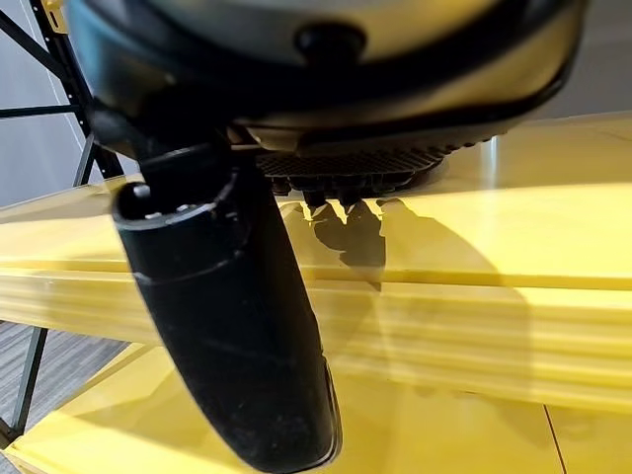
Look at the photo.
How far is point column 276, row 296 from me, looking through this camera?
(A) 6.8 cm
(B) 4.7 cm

(A) 6.8 cm

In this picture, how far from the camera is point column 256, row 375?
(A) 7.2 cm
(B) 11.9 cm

(A) 7.2 cm

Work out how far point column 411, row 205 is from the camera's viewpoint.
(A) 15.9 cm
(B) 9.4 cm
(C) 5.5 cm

(A) 15.9 cm

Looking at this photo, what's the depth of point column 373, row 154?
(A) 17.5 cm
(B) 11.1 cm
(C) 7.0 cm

(C) 7.0 cm

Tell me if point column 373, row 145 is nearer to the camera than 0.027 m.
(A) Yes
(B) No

(B) No

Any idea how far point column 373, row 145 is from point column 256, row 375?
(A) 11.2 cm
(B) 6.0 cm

(B) 6.0 cm

